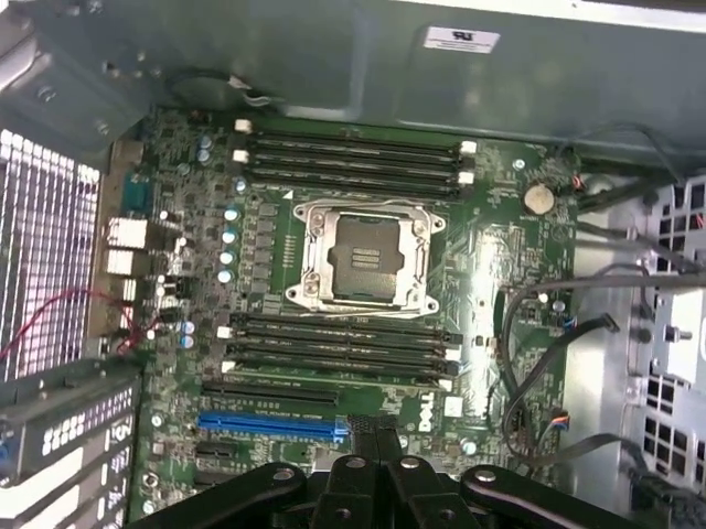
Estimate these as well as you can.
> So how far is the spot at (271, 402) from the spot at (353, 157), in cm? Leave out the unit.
18
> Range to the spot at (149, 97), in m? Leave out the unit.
0.26
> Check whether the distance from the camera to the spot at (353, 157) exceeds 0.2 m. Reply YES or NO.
YES.
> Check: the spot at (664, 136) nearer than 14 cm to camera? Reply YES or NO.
NO.
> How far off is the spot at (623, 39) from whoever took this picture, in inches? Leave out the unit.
7
